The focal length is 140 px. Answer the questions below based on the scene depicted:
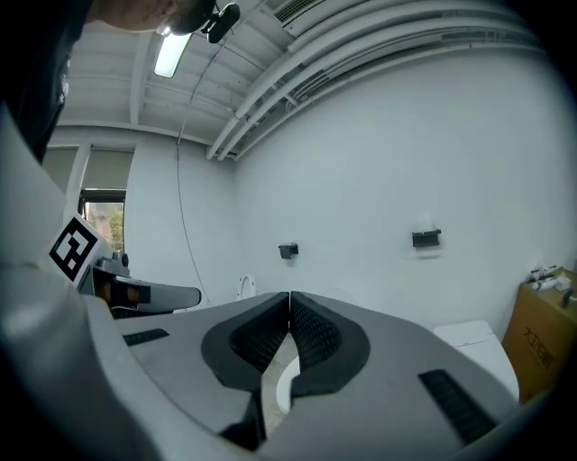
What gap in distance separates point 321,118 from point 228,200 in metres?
1.687

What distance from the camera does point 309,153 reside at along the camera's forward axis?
1.197 m

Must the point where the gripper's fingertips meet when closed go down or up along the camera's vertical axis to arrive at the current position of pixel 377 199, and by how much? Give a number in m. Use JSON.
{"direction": "up", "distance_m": 0.252}

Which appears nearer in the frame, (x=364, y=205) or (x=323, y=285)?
(x=364, y=205)

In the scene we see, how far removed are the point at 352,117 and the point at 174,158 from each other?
88.26 inches

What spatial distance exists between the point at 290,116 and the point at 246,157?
0.897 meters

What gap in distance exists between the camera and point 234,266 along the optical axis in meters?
1.954

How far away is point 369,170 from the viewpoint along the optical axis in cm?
87.6

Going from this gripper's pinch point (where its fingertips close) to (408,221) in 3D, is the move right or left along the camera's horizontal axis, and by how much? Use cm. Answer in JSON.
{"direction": "right", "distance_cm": 78.3}

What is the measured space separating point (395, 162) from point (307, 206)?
78.1 centimetres

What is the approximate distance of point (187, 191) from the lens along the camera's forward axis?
1607 mm

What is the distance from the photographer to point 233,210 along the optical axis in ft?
6.789

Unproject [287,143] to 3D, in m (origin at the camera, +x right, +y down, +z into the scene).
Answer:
(-0.025, -0.931, 1.375)

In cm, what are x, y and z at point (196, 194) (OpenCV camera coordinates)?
(-130.9, -47.9, 170.2)

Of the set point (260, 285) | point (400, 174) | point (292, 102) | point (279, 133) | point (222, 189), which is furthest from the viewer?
point (222, 189)

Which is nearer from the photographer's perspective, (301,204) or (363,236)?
(363,236)

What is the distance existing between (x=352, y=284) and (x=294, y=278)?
1.940 ft

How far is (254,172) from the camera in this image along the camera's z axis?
1751mm

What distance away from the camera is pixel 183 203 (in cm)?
156.4

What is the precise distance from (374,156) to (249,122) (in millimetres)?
1353

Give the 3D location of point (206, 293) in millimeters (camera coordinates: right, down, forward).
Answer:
(-1144, 899, 1609)

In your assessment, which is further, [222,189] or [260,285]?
[222,189]

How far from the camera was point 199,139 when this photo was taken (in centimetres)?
159.6

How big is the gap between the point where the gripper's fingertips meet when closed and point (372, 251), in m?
0.994

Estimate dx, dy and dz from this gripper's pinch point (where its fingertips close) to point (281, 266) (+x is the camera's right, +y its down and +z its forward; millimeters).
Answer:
(-77, 381, 1371)

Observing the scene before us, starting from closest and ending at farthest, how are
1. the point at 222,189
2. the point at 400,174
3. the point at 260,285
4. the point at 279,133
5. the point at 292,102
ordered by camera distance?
the point at 400,174 → the point at 292,102 → the point at 279,133 → the point at 260,285 → the point at 222,189

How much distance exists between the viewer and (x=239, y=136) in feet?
4.897
